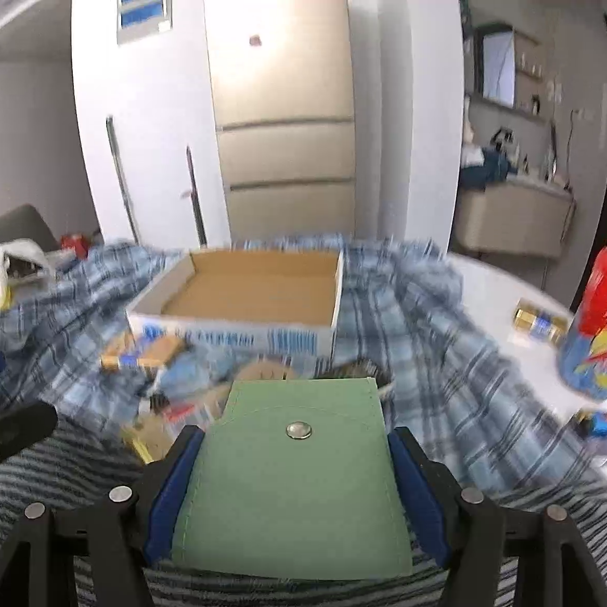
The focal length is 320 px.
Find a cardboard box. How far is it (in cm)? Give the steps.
Pixel: (255, 301)
Endpoints: (140, 294), (339, 304)
Apparent size = sqrt((339 - 140)^2 + (304 - 294)^2) = 199 px
Actual size ≈ 25.5 cm
Depth = focal length * actual size / apparent size = 320 * 25.5 / 199 = 41.0 cm
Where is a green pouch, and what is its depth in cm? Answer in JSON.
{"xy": [272, 503], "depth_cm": 9.2}
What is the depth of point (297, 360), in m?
0.327
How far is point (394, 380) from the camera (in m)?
0.299
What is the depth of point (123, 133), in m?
1.284
